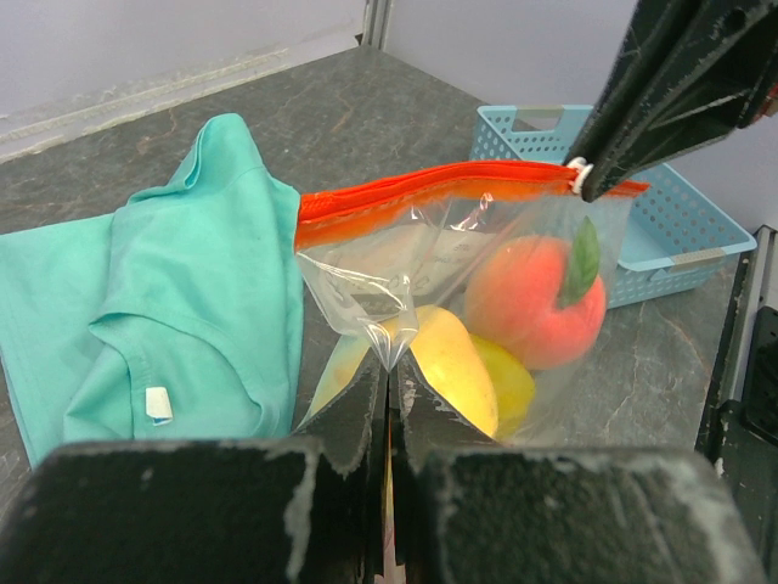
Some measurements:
Input: If a cover slid in from the right edge of the image, would the orange zip strip seen at (x=347, y=213) be hidden before or after the yellow plastic lemon seen at (x=512, y=380)?
Output: after
Input: If you cropped rows off the top of the photo one at a time, which of the orange zip strip seen at (x=347, y=213) or the yellow plastic lemon seen at (x=512, y=380) would disappear first?
Output: the orange zip strip
Input: Using a camera frame where z increases straight out from the lens, is the z value of the yellow plastic lemon seen at (x=512, y=380) larger than that of the orange zip strip seen at (x=347, y=213)?
Output: yes
Input: Is it true that the yellow plastic lemon seen at (x=512, y=380) is anywhere but the right half of the image?
Output: no
Input: After turning this image 90 degrees to the left, is the teal cloth seen at (x=174, y=292) in the bottom or top half?
Output: bottom
